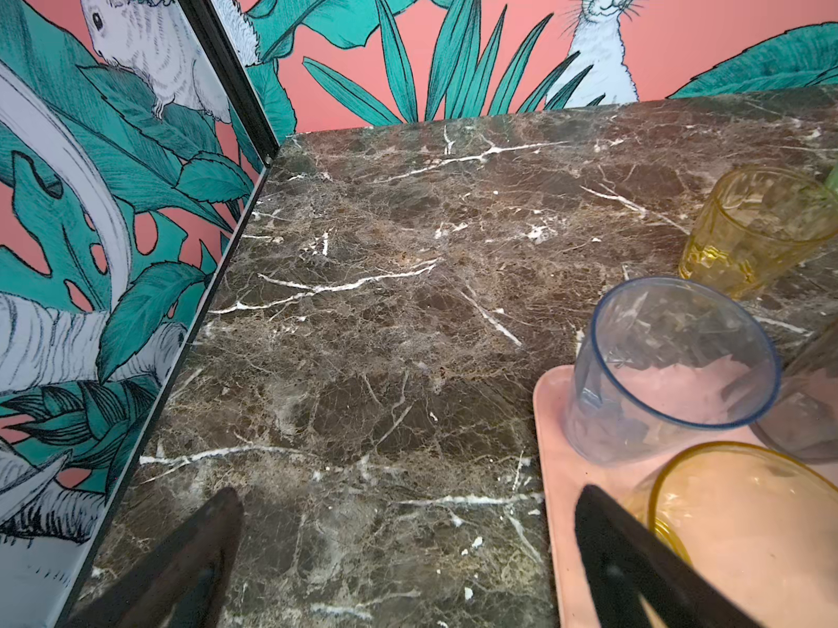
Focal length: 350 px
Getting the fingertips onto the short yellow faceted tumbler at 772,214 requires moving 33.8 centimeters right, 1.1 centimeters up and 25.4 centimeters forward.
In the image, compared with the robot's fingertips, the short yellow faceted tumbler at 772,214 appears higher.
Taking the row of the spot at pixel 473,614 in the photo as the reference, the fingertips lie above it.
